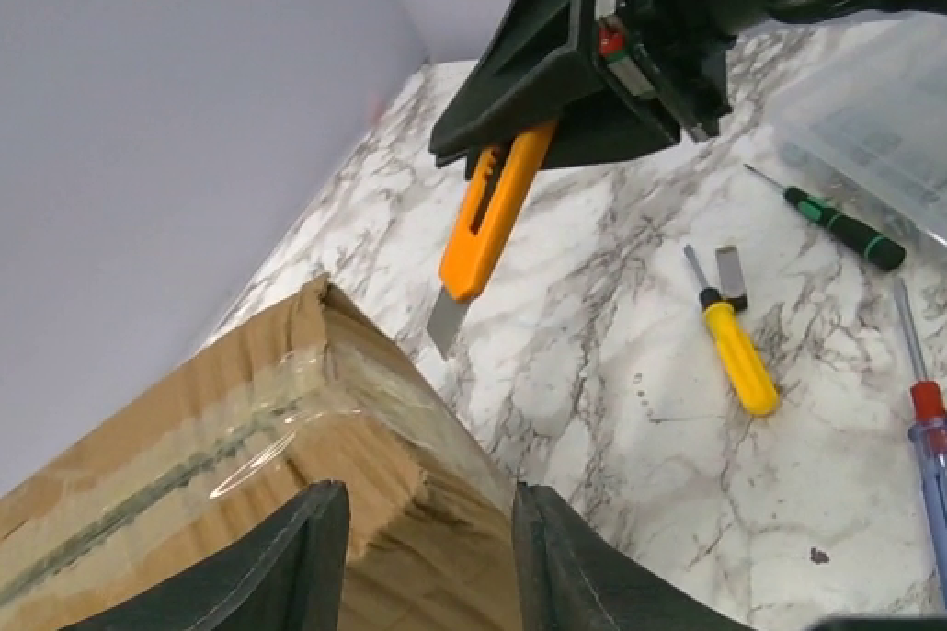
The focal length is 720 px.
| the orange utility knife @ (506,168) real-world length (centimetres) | 8.5 |
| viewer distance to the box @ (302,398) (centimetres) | 26.2 |
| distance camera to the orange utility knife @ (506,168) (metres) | 0.277 |
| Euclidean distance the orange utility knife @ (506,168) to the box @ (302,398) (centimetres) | 11.7 |
